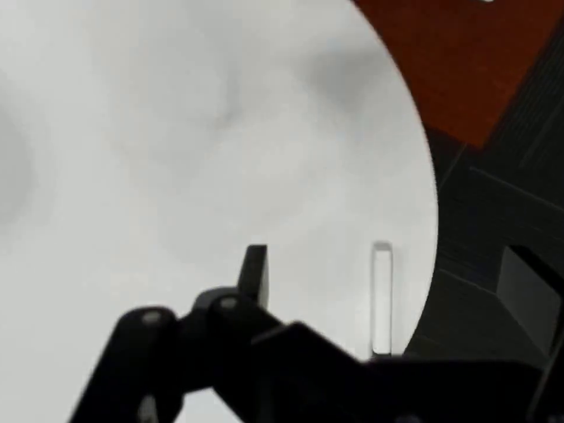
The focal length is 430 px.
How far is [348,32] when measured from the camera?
326mm

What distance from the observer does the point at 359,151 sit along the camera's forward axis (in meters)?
0.362

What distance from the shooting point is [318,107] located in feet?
1.147

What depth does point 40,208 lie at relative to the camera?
406 mm

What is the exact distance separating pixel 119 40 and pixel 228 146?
11.6 cm

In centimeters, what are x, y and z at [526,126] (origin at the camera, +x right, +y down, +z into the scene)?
(60.5, -21.1, 104.4)

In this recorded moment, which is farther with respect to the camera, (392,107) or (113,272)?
(113,272)

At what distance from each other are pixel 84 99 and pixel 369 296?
0.306 m

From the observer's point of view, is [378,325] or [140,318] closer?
[140,318]

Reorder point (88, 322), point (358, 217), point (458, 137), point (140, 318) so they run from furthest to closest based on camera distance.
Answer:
point (458, 137)
point (88, 322)
point (358, 217)
point (140, 318)

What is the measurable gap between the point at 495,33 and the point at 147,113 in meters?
0.916

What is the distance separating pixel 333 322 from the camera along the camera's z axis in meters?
0.424

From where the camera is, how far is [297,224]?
1.279ft

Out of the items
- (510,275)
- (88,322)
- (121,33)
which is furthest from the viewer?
(88,322)

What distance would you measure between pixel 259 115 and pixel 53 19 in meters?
0.174

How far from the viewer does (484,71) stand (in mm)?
1002

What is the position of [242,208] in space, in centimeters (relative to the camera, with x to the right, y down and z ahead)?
(-3.5, -0.3, 38.8)

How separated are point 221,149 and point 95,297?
0.664 ft

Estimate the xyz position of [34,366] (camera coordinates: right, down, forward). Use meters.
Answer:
(-0.264, 0.165, 0.472)

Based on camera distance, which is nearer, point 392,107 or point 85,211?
point 392,107

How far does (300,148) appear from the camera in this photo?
1.193ft

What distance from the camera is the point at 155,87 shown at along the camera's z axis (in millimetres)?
355

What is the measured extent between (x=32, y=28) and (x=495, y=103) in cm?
99.4
